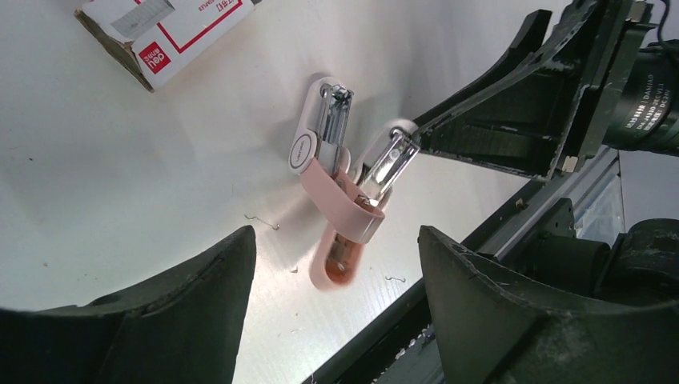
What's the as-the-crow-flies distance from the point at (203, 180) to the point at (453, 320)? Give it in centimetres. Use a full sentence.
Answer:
The estimated distance from the point at (453, 320) to the point at (203, 180) is 13.5 cm.
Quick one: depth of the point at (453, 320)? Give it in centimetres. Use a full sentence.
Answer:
The point at (453, 320) sits 10.5 cm from the camera.
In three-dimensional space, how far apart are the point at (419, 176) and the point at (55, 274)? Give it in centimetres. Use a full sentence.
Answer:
The estimated distance from the point at (55, 274) to the point at (419, 176) is 23.0 cm.
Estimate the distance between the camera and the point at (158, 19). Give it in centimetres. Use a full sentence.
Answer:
Measured from the camera, the point at (158, 19) is 14.6 cm away.
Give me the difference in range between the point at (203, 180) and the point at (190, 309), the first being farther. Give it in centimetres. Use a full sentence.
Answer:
Along the optical axis, the point at (203, 180) is offset behind the point at (190, 309) by 9.4 cm.
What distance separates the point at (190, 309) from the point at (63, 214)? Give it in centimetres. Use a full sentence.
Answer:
A string stretched from the point at (190, 309) to the point at (63, 214) would measure 10.2 cm.
